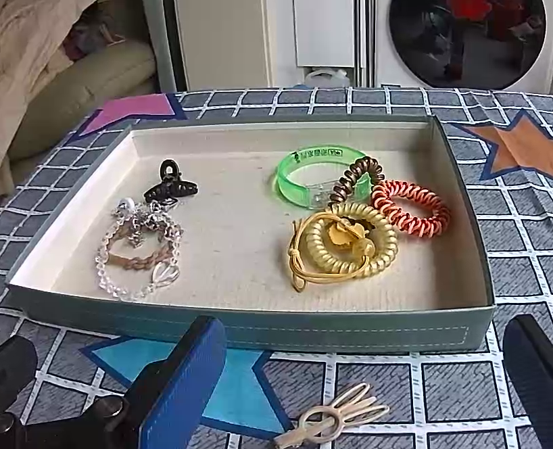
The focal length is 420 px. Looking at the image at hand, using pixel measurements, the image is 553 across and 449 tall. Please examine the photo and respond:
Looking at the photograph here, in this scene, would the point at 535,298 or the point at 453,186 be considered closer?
the point at 535,298

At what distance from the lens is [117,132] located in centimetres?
47.7

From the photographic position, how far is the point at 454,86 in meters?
1.204

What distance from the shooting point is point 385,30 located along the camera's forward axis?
116.3cm

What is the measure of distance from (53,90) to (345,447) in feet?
3.509

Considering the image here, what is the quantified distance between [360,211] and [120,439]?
0.217 metres

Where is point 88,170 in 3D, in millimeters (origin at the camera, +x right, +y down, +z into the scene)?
(-165, -44, 333)

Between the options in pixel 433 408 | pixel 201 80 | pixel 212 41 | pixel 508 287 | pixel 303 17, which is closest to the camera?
pixel 433 408

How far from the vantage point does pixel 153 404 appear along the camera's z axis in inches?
3.06

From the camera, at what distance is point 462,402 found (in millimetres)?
174

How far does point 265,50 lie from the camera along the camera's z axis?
1046mm

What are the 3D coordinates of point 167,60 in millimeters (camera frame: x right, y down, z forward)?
(-341, -475, 1144)

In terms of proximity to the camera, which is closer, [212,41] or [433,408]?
[433,408]

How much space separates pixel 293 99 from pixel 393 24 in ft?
2.898

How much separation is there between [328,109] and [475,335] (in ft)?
1.044

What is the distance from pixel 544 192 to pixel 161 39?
1.124 meters

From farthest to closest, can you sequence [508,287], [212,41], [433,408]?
1. [212,41]
2. [508,287]
3. [433,408]

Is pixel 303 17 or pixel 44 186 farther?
pixel 303 17

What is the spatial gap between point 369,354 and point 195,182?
212 millimetres

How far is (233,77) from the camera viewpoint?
3.675 ft

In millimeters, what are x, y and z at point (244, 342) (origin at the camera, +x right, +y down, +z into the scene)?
(-18, 62, 214)

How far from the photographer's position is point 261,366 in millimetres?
211

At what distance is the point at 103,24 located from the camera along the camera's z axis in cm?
110.9
